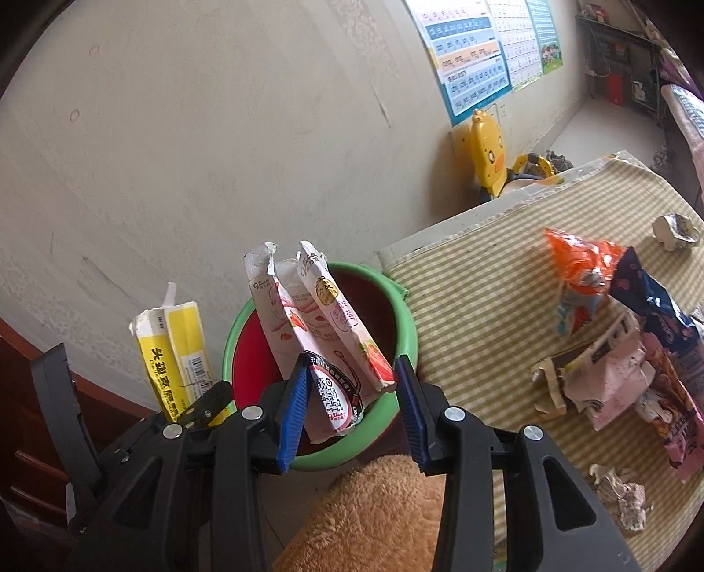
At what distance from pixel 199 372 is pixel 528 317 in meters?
0.292

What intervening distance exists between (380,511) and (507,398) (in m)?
0.139

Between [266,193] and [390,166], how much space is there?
0.276 m

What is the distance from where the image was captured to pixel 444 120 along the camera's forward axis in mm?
541

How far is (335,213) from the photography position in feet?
1.739

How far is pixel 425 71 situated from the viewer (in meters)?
0.435

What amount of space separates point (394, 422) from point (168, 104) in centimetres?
49.3

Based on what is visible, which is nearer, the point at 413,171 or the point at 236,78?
the point at 236,78

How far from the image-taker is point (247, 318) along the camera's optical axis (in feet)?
1.143

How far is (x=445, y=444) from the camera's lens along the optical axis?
0.068 metres

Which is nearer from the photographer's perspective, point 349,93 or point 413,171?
point 349,93

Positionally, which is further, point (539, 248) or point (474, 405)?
point (539, 248)

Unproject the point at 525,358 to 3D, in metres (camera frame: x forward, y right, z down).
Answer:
(0.205, 0.157, 0.056)

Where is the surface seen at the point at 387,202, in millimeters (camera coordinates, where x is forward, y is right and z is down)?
(589, 80, -215)

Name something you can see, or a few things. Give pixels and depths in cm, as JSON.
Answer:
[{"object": "crushed pink strawberry snack box", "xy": [317, 335], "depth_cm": 13.5}, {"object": "yellow striped cloth", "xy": [484, 285], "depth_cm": 26.1}, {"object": "yellow toy", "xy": [486, 153], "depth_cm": 55.4}, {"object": "yellow box", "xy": [176, 352], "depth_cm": 16.1}]

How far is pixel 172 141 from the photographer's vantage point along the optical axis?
28.6 cm

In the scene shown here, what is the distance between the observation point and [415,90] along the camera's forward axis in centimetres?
45.5

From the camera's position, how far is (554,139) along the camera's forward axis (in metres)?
0.904
